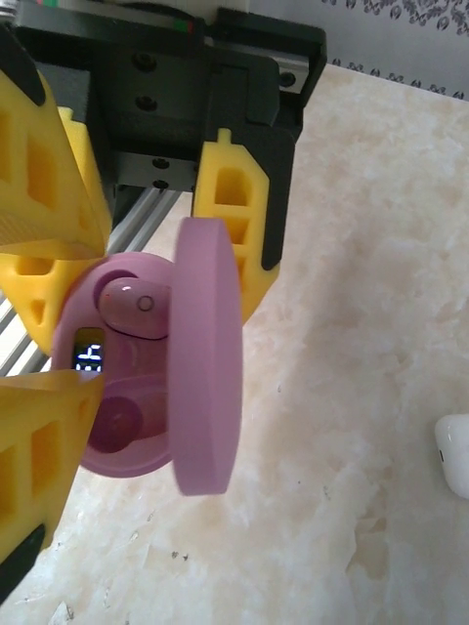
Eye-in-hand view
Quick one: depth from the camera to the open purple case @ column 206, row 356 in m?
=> Close to 0.066 m.
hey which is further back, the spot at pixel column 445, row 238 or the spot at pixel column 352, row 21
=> The spot at pixel column 352, row 21 is further away.
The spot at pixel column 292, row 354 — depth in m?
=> It's roughly 0.332 m from the lens.
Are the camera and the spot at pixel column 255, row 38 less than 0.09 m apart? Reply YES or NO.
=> NO
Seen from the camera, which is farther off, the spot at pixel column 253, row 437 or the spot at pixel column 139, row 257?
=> The spot at pixel column 253, row 437 is more distant.
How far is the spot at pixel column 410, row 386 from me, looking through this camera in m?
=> Maybe 0.319 m.
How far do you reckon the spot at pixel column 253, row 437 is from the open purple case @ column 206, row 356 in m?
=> They're about 0.254 m apart.
